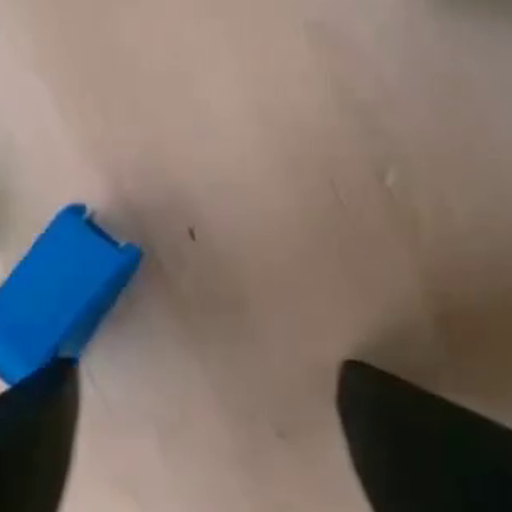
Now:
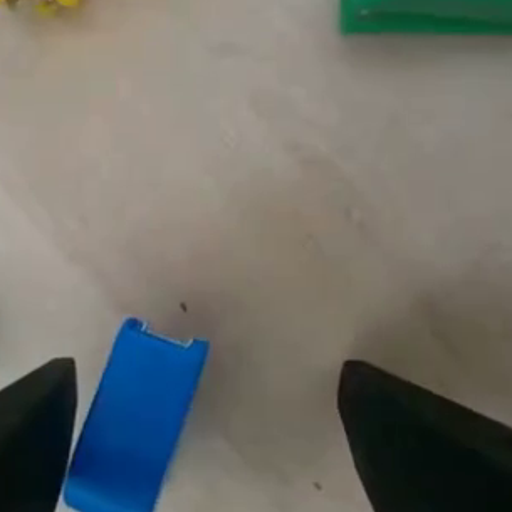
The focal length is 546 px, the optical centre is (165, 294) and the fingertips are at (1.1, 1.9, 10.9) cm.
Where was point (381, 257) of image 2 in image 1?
[403, 240]
